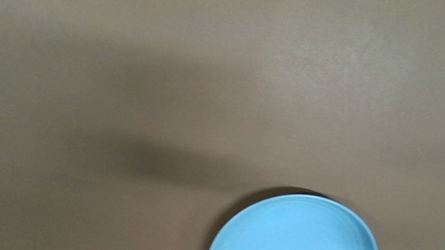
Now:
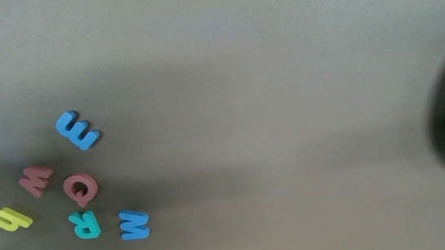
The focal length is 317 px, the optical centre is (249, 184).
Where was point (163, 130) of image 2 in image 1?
out of view
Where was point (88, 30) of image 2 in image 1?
out of view
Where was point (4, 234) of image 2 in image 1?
out of view
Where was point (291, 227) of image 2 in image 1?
out of view
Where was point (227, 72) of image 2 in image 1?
[28, 149]
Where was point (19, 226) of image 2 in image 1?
out of view
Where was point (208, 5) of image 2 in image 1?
[21, 92]
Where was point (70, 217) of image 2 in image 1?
out of view
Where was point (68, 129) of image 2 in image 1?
out of view
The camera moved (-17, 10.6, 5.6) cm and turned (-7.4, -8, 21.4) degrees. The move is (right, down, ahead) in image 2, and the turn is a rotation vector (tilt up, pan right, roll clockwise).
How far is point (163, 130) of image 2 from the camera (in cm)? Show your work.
Same point in image 1: out of view, so can't triangulate
Depth by eye ~ 32.1 cm
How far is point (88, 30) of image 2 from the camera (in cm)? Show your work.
Same point in image 1: out of view, so can't triangulate
Depth by eye ~ 27.7 cm
